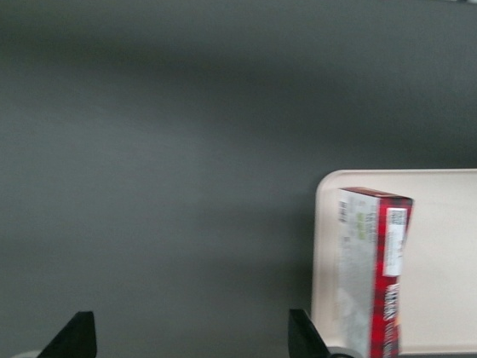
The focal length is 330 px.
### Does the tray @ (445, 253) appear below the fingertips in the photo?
no

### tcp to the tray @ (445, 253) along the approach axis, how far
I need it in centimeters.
28.5 cm

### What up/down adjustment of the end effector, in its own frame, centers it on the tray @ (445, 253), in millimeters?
62 mm down

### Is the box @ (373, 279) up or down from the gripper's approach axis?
down

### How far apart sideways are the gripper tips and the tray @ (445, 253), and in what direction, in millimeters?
337 mm right

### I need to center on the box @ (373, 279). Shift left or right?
right

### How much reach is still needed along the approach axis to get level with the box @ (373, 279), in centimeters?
19.4 cm

